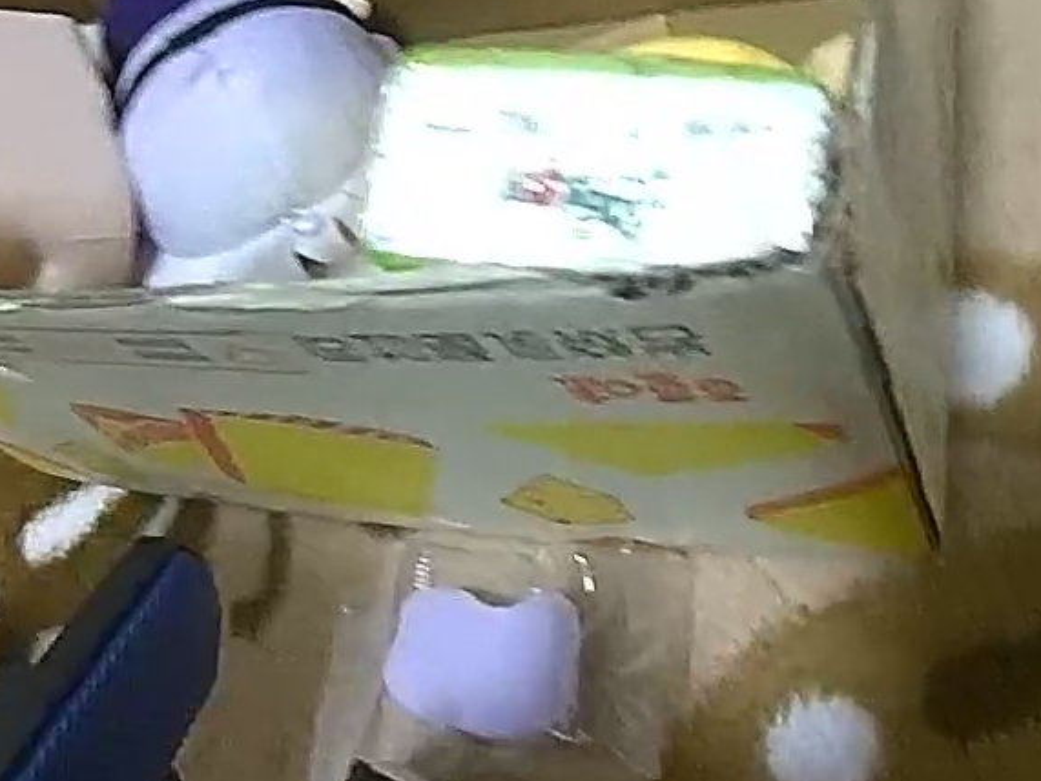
In the image, going from the cardboard box at (371, 420) to the green tissue pack at (589, 165), is the direction up or down? up
Looking at the gripper camera image, is the green tissue pack at (589, 165) narrower than 0.54 inches? Return a boolean. false
Going by the photo, to move the green tissue pack at (589, 165) to where the cardboard box at (371, 420) is, would you go right or left? left
